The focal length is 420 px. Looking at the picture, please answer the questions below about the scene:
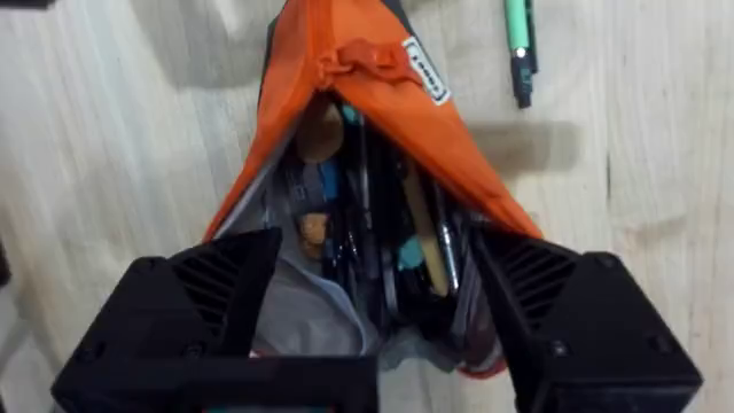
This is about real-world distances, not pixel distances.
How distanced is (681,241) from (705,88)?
0.094 meters

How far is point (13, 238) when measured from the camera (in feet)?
0.953

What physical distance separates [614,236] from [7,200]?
0.404 metres

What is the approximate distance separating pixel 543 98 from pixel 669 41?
7.6cm

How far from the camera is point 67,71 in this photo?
26.4 centimetres

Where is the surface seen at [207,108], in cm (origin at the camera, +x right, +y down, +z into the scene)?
(-10.4, -5.8, 26.5)

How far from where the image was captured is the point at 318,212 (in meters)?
0.248

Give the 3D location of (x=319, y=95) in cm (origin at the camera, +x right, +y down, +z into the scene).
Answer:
(-2.7, -5.3, 21.4)

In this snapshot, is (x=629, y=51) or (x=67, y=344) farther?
(x=67, y=344)

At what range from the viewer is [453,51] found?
0.820ft

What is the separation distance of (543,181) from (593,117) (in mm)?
48

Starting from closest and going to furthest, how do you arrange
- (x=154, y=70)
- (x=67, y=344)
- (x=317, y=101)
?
1. (x=317, y=101)
2. (x=154, y=70)
3. (x=67, y=344)

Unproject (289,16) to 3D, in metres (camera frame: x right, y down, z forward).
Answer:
(-0.041, -0.091, 0.208)

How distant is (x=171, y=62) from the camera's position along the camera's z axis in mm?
260

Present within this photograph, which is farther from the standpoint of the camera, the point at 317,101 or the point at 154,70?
the point at 154,70

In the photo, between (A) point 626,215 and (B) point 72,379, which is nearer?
(B) point 72,379

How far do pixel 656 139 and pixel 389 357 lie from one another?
0.209 m

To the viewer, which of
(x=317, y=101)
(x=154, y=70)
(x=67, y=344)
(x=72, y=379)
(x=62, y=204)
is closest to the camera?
(x=72, y=379)

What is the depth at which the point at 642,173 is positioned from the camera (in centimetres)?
25.9

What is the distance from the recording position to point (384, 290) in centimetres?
24.7

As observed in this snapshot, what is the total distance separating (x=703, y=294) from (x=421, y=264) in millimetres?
189

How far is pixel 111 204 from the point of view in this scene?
0.282 meters

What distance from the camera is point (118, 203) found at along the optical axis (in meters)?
0.281
